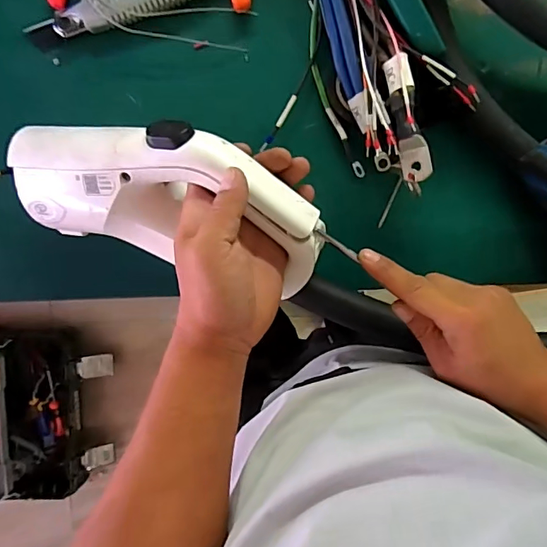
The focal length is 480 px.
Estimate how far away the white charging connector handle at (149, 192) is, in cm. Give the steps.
Edges: (8, 147), (323, 238)
Physical size ≈ 23.5 cm
Size in pixels = sqrt((323 - 8)^2 + (238 - 147)^2) = 328 px
Depth = focal length * physical size / size in pixels = 480 * 23.5 / 328 = 34.4 cm
